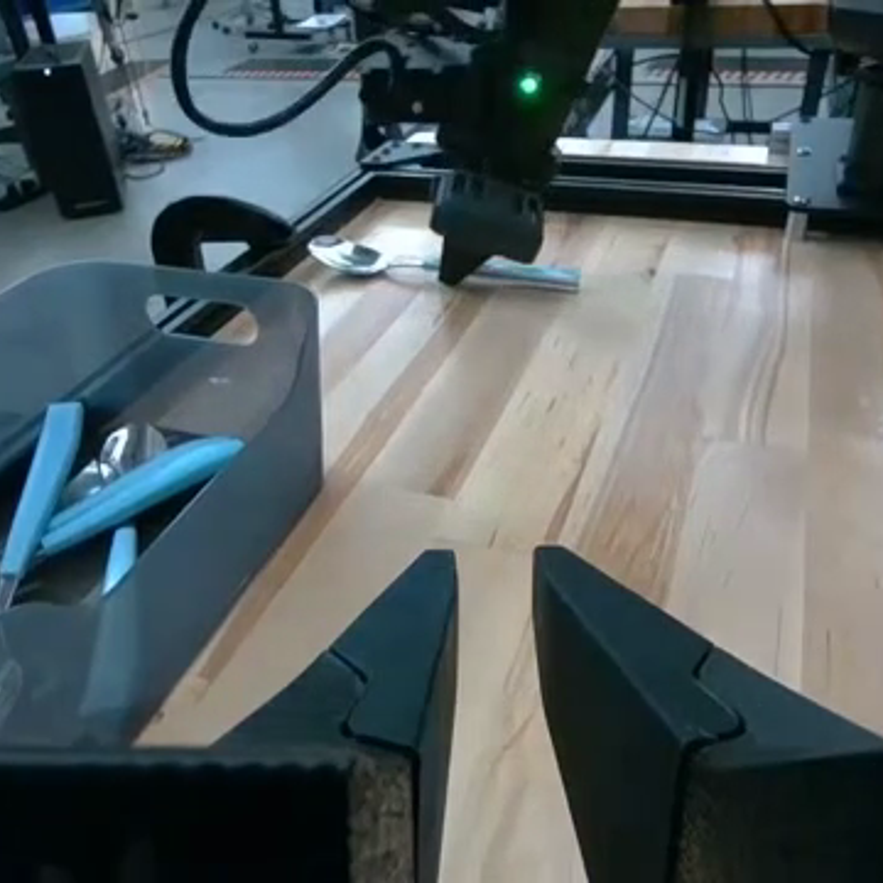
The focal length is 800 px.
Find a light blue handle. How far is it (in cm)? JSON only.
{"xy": [187, 464], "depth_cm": 32.7}
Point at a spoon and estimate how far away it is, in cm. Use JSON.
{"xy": [339, 253], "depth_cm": 52.6}
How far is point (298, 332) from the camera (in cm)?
31.5
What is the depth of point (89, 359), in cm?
36.8
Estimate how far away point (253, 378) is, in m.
0.342
